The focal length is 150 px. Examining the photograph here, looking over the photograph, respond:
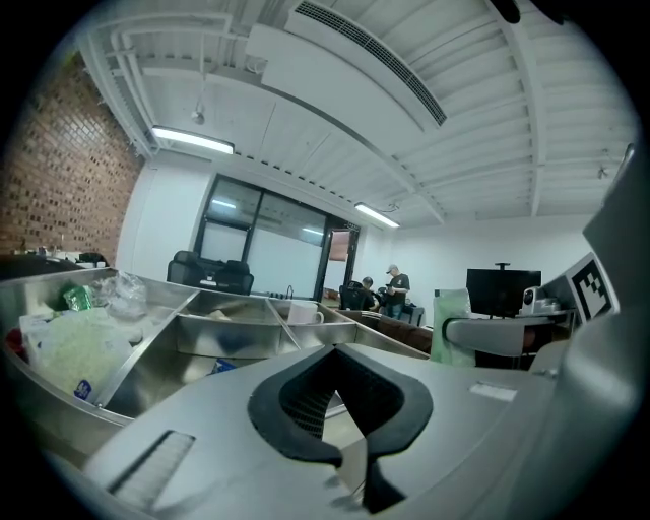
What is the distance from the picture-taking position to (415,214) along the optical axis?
3.025 meters

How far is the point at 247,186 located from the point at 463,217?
4.266 metres

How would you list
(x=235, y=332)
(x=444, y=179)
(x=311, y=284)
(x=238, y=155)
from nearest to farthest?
(x=235, y=332) < (x=444, y=179) < (x=238, y=155) < (x=311, y=284)

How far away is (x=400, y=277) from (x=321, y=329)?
298.3cm

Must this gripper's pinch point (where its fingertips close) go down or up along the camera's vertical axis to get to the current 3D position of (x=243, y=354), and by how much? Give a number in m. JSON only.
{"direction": "down", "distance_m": 0.129}

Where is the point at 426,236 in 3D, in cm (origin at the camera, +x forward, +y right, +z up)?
(305.3, 220.2, 54.1)

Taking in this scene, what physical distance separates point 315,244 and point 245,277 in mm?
1716

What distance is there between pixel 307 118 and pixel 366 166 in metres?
1.049

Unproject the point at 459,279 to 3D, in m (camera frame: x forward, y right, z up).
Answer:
(2.328, 2.469, -0.365)

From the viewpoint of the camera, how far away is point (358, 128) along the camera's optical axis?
1165mm

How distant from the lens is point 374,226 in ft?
11.904

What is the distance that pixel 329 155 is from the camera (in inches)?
76.00

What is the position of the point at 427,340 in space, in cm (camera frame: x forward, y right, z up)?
(47.9, 37.6, -30.4)

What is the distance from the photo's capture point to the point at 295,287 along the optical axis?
10.013 feet

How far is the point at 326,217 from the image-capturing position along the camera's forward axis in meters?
3.352

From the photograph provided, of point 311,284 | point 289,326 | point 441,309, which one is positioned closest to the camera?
point 441,309

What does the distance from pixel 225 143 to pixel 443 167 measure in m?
2.737

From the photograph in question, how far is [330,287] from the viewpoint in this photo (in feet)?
11.621

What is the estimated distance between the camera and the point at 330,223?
339.7 cm

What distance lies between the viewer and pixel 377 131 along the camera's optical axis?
45.43 inches

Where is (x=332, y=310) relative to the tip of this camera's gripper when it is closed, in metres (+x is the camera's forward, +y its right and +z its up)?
(0.401, 0.010, -0.119)

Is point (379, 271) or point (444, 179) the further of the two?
point (379, 271)

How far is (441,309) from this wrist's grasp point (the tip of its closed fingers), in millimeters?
112

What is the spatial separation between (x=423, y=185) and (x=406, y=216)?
1179 millimetres

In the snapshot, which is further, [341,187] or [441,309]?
[341,187]

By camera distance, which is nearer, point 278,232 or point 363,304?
point 363,304

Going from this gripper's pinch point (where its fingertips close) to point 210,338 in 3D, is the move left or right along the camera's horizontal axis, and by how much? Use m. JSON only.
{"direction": "left", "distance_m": 0.214}
